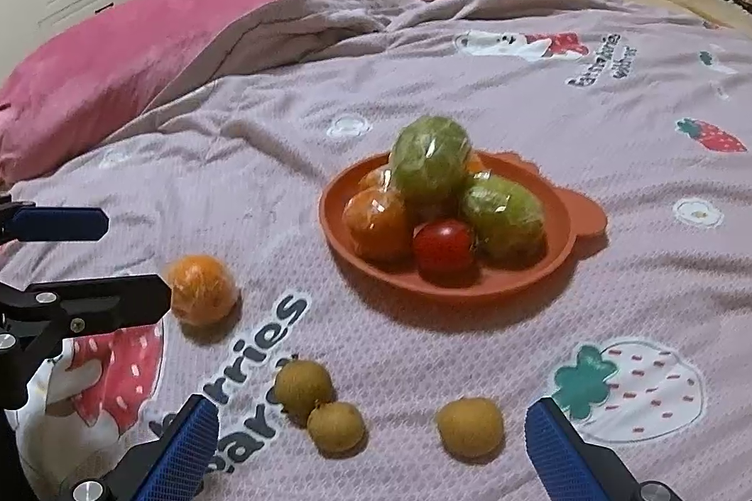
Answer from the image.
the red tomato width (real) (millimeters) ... 32
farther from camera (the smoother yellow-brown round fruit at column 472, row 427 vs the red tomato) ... red tomato
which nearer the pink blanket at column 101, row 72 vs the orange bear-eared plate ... orange bear-eared plate
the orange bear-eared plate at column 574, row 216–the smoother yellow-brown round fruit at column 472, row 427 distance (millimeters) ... 134
